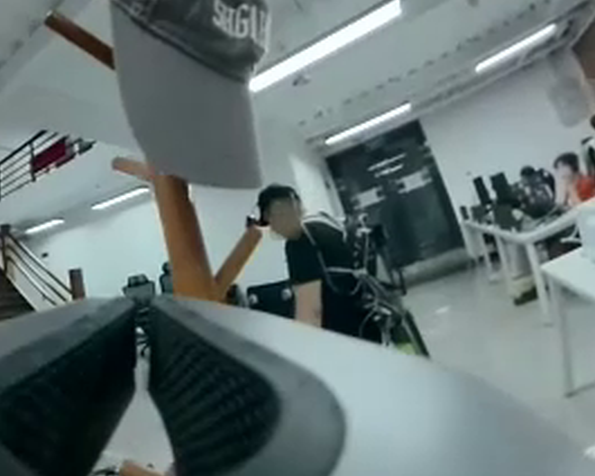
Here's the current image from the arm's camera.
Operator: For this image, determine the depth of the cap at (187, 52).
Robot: 7 in
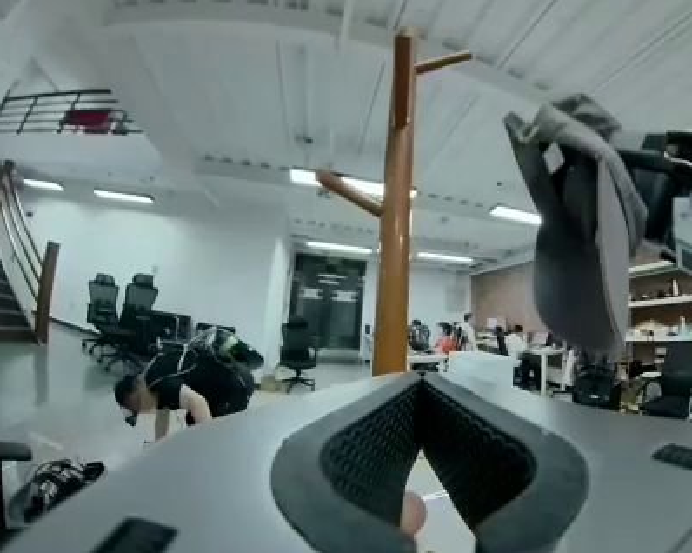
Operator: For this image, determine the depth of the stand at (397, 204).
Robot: 10 in
